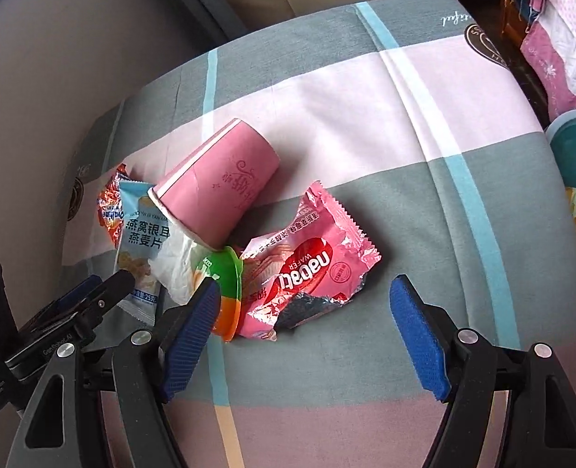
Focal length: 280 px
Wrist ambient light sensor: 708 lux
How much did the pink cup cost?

The photo can't tell.

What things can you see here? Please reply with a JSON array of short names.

["pink cup", "pink and red wrapper", "green and orange wrapper", "silver and blue wrapper", "small red and orange wrapper", "checked fabric", "black gripper with blue pads", "teal round object", "pink fabric"]

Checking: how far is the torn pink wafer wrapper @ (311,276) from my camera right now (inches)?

Estimated at 6.8 inches.

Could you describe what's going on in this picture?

A pink cup and several crumpled wrappers lie on a surface covered in grey and pale pink checked fabric with light blue stripes. Black gripper fingers with blue pads reach in from the bottom of the view. Part of a teal round object and some pink fabric show at the right edge.

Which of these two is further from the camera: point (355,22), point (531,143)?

It's point (355,22).

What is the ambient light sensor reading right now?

708 lux

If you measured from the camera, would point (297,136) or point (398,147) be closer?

I'd say point (398,147).

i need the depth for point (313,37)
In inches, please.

Depth: 10.4 inches.

